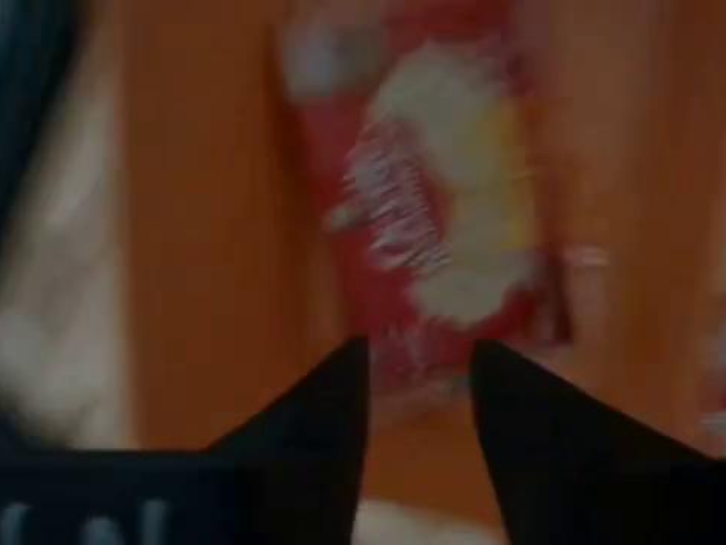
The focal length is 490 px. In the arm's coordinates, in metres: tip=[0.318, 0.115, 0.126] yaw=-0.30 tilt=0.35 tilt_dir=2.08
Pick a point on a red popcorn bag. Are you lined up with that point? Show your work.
Red popcorn bag: at (412, 85)
Where the gripper would land: (466, 299)
Error right in the image ~ -0.023 m
Error up in the image ~ 0.086 m
Image right, in the arm's axes = (cos(yaw), sin(yaw)) = (cos(-0.30), sin(-0.30)) = (0.955, -0.296)
Image up, in the arm's axes = (-sin(yaw), cos(yaw)) = (0.296, 0.955)
Move = error right * image right + error up * image up = -0.023 * (0.955, -0.296) + 0.086 * (0.296, 0.955) = (0.003, 0.089) m
New position = tip + move = (0.318, 0.115) + (0.003, 0.089) = (0.321, 0.204) m
Length of the move = sqrt(0.003**2 + 0.089**2) = 0.089 m
Lined up (within 0.02 m)? 0.089 >= 0.02, so no
